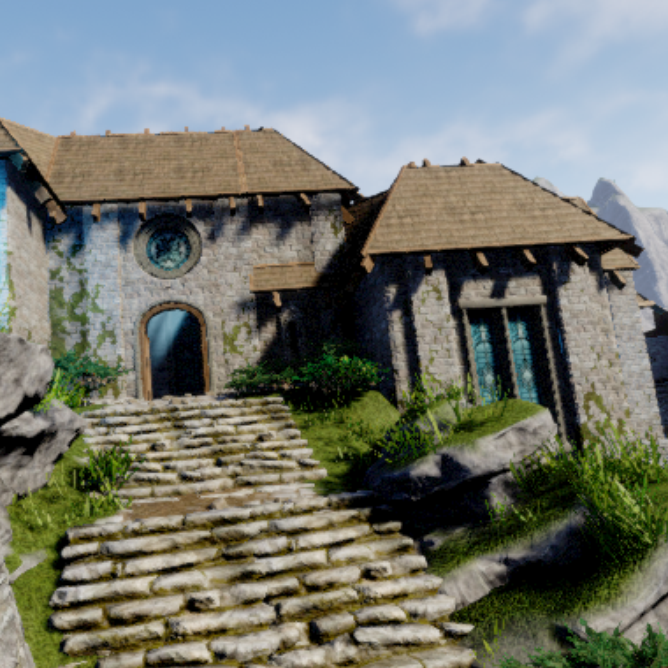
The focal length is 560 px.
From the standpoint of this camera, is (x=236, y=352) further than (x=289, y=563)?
Yes

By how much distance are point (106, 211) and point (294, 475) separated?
1043cm

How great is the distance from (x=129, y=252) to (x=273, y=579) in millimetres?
11683

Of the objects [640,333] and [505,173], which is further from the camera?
[640,333]

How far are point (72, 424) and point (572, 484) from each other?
27.3 feet

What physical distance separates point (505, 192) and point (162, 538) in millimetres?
13221

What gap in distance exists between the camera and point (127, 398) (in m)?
15.3

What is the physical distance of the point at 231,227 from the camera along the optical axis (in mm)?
16789

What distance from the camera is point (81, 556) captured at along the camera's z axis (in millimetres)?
7252

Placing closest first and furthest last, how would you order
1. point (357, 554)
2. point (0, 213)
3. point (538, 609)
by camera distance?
point (538, 609), point (357, 554), point (0, 213)

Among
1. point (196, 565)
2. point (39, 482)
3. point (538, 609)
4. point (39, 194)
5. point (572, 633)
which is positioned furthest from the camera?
point (39, 194)

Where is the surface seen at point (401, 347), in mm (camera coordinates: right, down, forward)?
(1610, 329, 14152)

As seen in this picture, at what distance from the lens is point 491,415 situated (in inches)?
376

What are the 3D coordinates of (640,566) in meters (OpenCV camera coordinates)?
(3.38, 2.60, 6.60)

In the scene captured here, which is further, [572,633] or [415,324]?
[415,324]

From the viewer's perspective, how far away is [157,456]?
10.4 meters

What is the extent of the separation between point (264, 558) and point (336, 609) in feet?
4.25

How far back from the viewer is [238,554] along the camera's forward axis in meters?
7.48

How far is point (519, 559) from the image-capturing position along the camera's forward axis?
295 inches

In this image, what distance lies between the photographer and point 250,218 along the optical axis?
1715cm

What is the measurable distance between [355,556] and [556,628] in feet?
8.53

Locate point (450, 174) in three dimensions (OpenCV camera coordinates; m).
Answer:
(3.30, -4.60, 16.79)

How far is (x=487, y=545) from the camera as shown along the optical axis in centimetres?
780
